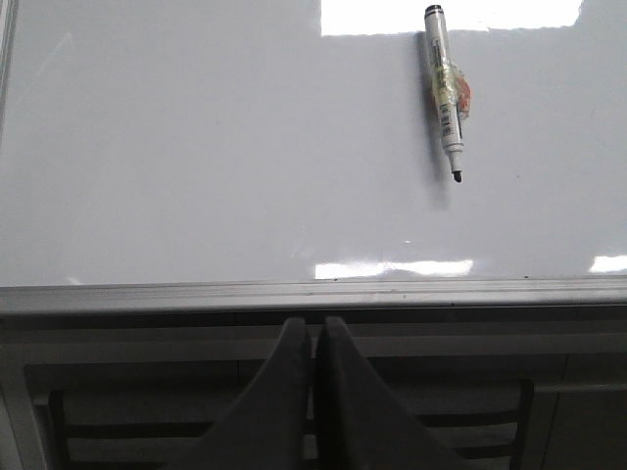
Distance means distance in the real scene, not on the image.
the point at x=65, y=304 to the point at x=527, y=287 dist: 0.317m.
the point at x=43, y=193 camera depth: 0.340m.
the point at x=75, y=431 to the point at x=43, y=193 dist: 0.200m.
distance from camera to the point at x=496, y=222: 0.354m.
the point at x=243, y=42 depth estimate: 0.367m.
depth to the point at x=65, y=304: 0.322m.
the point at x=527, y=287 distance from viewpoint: 0.345m.
